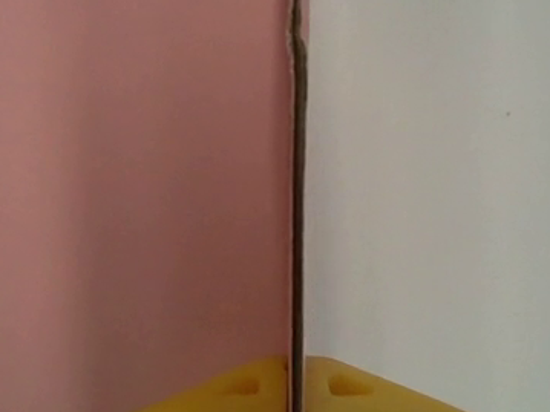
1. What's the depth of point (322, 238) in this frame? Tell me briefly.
The photo places point (322, 238) at a depth of 23.2 centimetres.
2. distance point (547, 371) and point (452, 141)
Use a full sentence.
A straight line from point (547, 371) to point (452, 141) would be 17.2 centimetres long.
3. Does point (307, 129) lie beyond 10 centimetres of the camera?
Yep
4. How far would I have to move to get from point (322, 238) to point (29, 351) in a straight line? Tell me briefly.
The straight-line distance between point (322, 238) and point (29, 351) is 11.1 centimetres.
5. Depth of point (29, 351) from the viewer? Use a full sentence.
The distance from the camera to point (29, 351) comes out to 16.4 centimetres.
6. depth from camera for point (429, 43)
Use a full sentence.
In this image, the depth of point (429, 43) is roughly 26.3 centimetres.
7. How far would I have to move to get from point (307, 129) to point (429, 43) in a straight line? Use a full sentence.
Measured in 3D, the distance from point (307, 129) to point (429, 43) is 8.4 centimetres.
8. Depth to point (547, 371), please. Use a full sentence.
From the viewpoint of this photo, point (547, 371) is 36.2 centimetres away.
